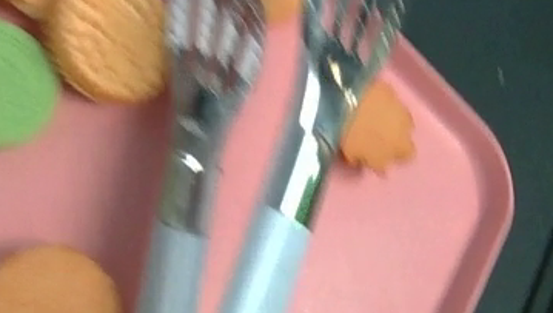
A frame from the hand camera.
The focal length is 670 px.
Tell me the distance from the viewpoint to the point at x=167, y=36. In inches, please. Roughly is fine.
About 9in.

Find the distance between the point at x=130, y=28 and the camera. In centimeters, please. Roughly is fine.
About 23cm.

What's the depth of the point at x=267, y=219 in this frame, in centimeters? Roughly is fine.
About 20cm.

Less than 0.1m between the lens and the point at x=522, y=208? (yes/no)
No.

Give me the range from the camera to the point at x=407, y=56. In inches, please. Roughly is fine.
About 12in.

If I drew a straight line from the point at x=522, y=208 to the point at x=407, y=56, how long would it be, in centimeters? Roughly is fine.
About 9cm.

